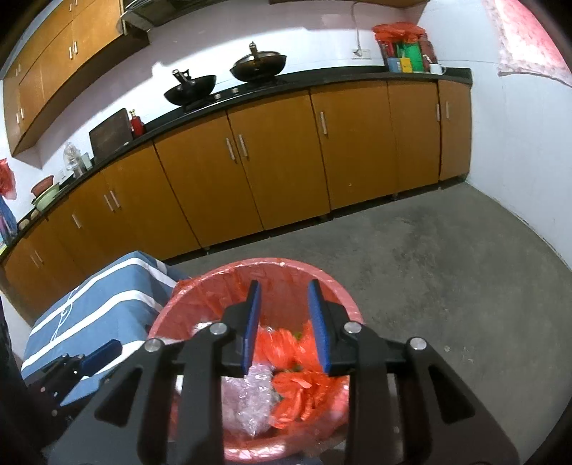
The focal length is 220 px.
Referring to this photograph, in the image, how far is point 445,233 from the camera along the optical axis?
908 millimetres

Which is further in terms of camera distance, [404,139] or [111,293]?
[404,139]

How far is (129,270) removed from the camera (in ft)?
1.29

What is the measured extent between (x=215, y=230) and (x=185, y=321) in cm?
90.0

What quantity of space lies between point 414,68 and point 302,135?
107.7cm

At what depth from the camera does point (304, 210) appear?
1.17m

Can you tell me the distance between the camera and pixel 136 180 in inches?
35.98

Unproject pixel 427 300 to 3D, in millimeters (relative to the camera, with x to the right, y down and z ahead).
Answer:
(543, 254, 681)

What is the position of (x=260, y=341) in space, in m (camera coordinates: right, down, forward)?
(-0.030, 0.133, 0.247)

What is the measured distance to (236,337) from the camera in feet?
0.24

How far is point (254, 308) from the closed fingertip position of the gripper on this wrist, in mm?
39

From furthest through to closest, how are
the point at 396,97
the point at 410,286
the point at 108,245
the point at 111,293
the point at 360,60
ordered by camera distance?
the point at 360,60 → the point at 108,245 → the point at 396,97 → the point at 410,286 → the point at 111,293

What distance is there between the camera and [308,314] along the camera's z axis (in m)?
0.33

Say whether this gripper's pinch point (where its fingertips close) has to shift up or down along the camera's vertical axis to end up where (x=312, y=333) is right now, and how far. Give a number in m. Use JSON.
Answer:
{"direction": "down", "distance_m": 0.093}

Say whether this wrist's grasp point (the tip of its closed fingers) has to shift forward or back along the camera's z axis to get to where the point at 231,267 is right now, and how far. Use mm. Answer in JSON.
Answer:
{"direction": "forward", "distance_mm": 205}

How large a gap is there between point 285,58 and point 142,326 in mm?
1270

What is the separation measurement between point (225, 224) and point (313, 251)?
48.1 cm

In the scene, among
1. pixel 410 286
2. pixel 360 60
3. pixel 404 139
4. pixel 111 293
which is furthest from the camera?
pixel 360 60

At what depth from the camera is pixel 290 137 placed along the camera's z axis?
94.2cm

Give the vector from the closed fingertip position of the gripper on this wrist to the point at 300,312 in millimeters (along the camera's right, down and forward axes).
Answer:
(24, 91, 212)

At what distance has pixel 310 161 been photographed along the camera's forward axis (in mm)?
1019

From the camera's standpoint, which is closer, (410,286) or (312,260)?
(410,286)

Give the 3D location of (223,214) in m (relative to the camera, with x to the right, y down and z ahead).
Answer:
(-0.318, -0.100, 1.109)

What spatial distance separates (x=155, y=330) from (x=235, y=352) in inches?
10.47

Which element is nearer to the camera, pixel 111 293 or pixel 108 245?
pixel 111 293

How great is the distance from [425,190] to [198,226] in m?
1.45

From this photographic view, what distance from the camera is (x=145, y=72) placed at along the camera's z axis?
3.287 feet
